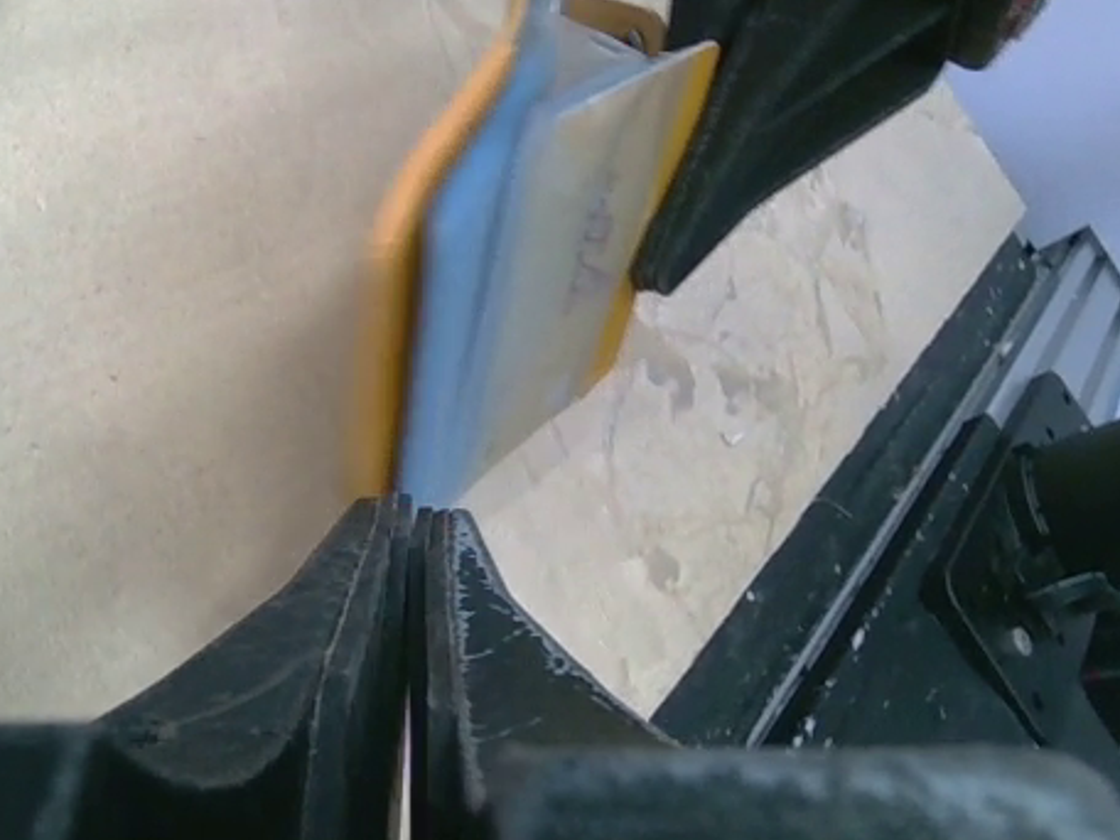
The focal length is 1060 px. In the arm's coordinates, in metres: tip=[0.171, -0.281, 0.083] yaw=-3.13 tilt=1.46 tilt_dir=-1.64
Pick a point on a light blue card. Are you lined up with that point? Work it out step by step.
Light blue card: pixel (477, 286)
Going straight down, the gripper lands at: (197, 658)
Gap right in the picture ~ 0.003 m
Gap up in the picture ~ 0.038 m
Picture right, in the arm's axes = (cos(yaw), sin(yaw)) = (cos(-3.13), sin(-3.13)) = (-1.000, -0.012)
Picture up, in the arm's axes = (-sin(yaw), cos(yaw)) = (0.012, -1.000)
Move = gap right * picture right + gap up * picture up = 0.003 * (-1.000, -0.012) + 0.038 * (0.012, -1.000) = (-0.003, -0.038) m
New position = tip + move = (0.171, -0.281) + (-0.003, -0.038) = (0.168, -0.319) m
Length of the move = sqrt((-0.003)**2 + (-0.038)**2) = 0.038 m
Lined up (within 0.02 m)? 0.038 >= 0.02, so no
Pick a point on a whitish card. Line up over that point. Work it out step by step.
Whitish card: pixel (605, 212)
Going straight down, the gripper lands at: (197, 658)
Gap right in the picture ~ 0.034 m
Gap up in the picture ~ 0.069 m
Picture right, in the arm's axes = (cos(yaw), sin(yaw)) = (cos(-3.13), sin(-3.13)) = (-1.000, -0.012)
Picture up, in the arm's axes = (-sin(yaw), cos(yaw)) = (0.012, -1.000)
Move = gap right * picture right + gap up * picture up = 0.034 * (-1.000, -0.012) + 0.069 * (0.012, -1.000) = (-0.033, -0.069) m
New position = tip + move = (0.171, -0.281) + (-0.033, -0.069) = (0.138, -0.350) m
Length of the move = sqrt((-0.033)**2 + (-0.069)**2) = 0.076 m
Lined up already (within 0.02 m)? 0.076 >= 0.02, so no
